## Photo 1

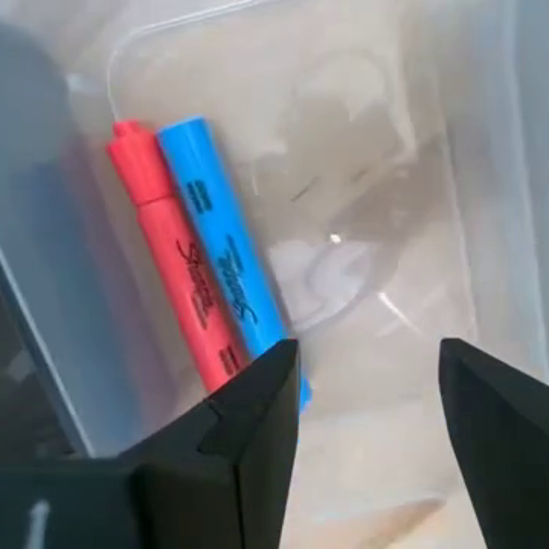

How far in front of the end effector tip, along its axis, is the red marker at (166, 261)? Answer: 7.3 centimetres
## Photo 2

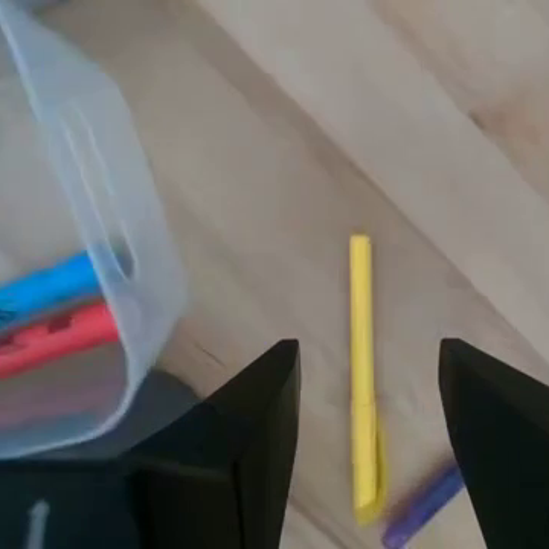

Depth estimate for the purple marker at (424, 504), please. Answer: 23.5 centimetres
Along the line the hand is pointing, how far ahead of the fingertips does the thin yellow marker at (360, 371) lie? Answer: 9.7 centimetres
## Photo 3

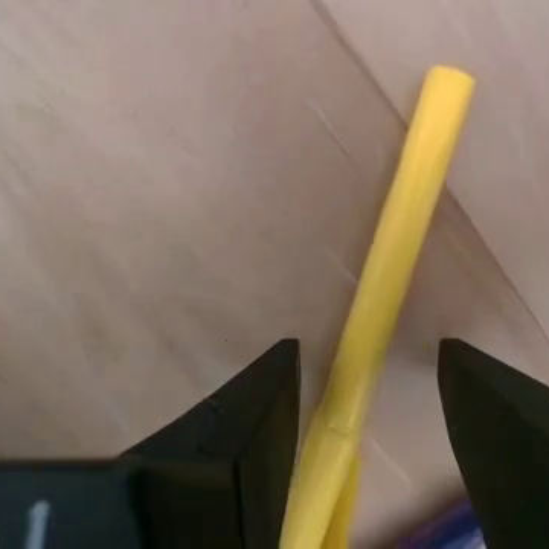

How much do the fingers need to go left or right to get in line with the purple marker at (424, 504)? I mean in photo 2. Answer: 3.5 centimetres right
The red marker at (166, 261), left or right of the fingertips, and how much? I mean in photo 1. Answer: 6.9 centimetres left
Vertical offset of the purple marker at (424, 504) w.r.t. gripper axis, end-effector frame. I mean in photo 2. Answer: 12.5 centimetres down
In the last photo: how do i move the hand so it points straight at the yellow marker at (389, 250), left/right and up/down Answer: 0.2 centimetres right, 2.7 centimetres up
